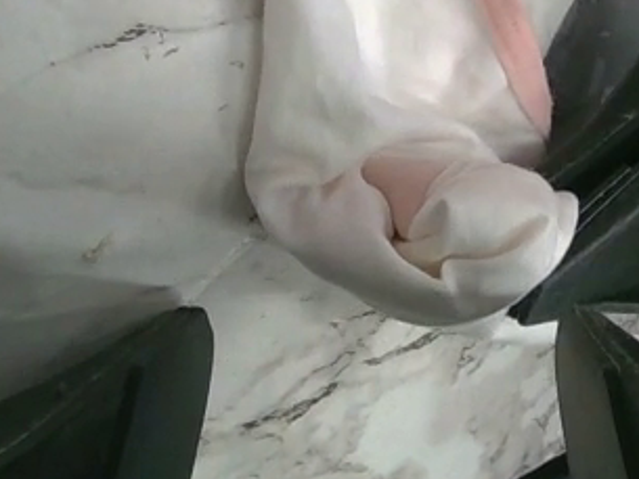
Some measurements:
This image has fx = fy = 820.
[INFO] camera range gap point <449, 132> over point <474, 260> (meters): 0.022
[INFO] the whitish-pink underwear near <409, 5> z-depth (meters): 0.161
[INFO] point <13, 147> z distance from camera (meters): 0.118
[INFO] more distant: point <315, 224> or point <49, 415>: point <315, 224>
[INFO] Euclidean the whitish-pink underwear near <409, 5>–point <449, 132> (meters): 0.027
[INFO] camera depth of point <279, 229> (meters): 0.148
